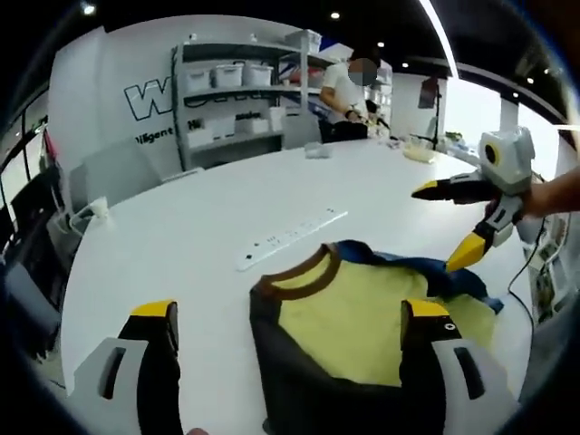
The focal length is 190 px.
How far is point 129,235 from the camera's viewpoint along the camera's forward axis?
0.370 m

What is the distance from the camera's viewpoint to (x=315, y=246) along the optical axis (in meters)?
0.348

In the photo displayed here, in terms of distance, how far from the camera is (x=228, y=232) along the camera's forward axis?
38.9 cm

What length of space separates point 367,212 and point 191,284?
0.410 metres

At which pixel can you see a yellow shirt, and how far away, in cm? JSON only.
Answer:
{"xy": [349, 322], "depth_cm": 21.0}

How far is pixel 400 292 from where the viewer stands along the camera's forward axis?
0.740ft

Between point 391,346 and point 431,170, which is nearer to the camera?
point 391,346

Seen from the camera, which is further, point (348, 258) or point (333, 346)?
point (348, 258)

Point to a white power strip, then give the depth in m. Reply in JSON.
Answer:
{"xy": [285, 240], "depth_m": 0.365}

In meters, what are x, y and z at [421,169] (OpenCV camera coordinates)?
(0.665, -0.252, 0.819)

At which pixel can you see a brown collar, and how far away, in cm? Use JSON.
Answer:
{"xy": [299, 272], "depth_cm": 29.0}

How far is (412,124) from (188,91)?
467.9cm

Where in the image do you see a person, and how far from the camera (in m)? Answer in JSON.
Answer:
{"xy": [349, 86], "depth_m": 1.220}

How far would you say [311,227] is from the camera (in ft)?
1.321

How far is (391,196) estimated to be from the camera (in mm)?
531

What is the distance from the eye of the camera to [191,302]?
0.239 metres

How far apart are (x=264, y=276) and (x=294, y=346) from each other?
0.391ft

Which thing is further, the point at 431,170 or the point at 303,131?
the point at 303,131

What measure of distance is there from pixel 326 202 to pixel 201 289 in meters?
0.360

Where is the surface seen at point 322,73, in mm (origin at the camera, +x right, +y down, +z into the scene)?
(479, -2427, 2571)

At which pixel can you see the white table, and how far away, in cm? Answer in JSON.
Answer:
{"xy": [181, 227], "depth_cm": 40.3}

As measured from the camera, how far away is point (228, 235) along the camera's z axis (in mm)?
380
